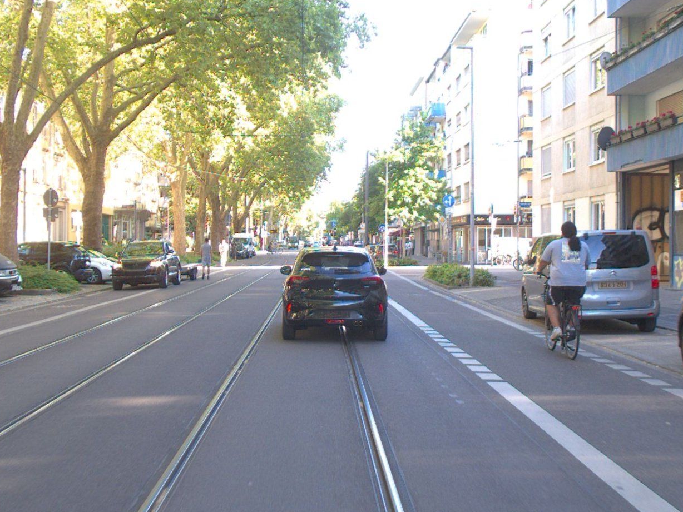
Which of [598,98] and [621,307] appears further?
[598,98]

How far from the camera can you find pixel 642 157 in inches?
1153

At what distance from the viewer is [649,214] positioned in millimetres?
32694

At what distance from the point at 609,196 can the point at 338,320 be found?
76.6 ft

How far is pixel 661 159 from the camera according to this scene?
27.7 metres

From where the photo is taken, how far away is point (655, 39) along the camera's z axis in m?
28.0

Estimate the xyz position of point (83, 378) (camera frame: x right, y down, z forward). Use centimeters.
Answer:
(-297, 134, 1036)

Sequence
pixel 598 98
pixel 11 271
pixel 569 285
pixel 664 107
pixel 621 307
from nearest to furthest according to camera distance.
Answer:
pixel 569 285 → pixel 621 307 → pixel 11 271 → pixel 664 107 → pixel 598 98

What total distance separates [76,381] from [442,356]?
5.01 m

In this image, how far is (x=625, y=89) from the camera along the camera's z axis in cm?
3167

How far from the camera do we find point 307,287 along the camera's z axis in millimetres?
13698

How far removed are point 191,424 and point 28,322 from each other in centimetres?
1230

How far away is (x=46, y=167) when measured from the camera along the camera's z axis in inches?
2733

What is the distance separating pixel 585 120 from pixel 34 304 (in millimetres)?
23203

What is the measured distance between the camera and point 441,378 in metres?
10.4

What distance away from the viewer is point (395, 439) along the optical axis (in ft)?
23.3

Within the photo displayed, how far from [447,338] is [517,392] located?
18.1ft

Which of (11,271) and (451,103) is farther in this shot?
(451,103)

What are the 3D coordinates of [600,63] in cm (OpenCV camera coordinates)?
(948, -672, 3274)

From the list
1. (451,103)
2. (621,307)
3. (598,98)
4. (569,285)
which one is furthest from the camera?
(451,103)

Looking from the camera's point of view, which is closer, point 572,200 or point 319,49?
point 319,49

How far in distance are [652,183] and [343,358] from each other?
2331cm

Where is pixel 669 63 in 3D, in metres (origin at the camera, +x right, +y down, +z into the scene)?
(9.90, -5.54, 27.05)
